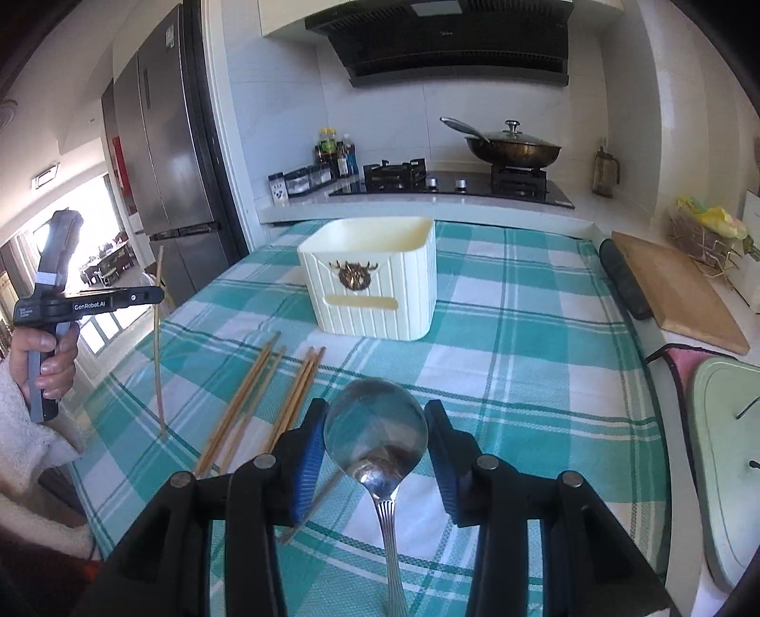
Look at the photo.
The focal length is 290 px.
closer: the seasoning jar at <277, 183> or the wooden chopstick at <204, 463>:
The wooden chopstick.
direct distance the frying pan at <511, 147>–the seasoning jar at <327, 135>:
83.0 cm.
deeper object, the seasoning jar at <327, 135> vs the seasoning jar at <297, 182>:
The seasoning jar at <327, 135>.
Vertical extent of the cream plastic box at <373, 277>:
12.2 cm.
